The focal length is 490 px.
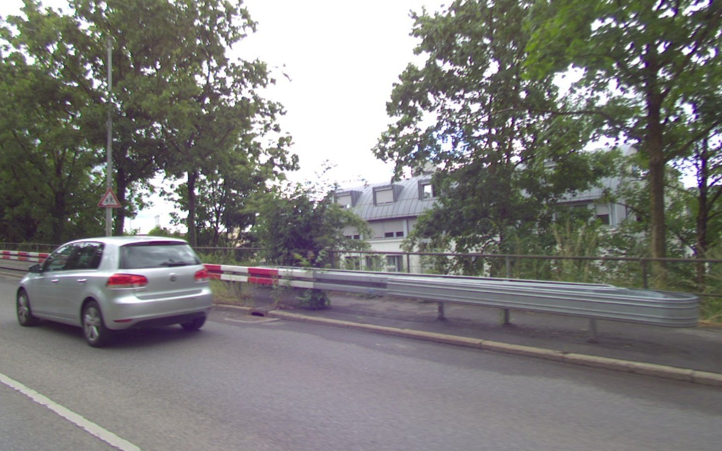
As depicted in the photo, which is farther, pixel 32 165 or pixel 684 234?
pixel 32 165

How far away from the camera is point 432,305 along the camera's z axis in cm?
914

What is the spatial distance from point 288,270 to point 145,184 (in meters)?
18.6

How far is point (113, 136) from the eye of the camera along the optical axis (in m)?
19.4

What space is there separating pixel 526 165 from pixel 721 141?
21.0 feet

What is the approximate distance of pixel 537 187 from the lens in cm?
1980

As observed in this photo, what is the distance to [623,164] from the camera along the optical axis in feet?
61.2

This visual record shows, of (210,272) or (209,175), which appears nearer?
(210,272)

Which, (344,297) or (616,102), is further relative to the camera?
(616,102)

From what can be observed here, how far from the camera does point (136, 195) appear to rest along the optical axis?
96.3 feet

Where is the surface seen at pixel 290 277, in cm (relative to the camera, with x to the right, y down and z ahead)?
(-136, 96, 923)

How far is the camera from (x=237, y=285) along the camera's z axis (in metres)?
6.03

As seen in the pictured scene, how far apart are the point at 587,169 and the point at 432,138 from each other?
5.49 meters

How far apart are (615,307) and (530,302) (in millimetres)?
947

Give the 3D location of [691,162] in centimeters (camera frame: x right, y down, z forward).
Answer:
(1030, -192, 1641)

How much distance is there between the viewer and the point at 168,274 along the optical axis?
5.40 metres

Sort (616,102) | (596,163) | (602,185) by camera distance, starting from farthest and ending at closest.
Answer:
(602,185), (596,163), (616,102)

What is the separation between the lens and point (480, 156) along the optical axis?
56.6 feet

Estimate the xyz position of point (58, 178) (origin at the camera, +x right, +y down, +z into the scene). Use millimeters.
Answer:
(-16779, -2548, 25740)

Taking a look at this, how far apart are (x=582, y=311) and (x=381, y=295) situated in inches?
117

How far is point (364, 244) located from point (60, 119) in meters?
20.1

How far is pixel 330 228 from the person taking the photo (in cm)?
1149

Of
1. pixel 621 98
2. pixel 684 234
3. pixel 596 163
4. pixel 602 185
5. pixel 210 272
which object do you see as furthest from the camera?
pixel 602 185
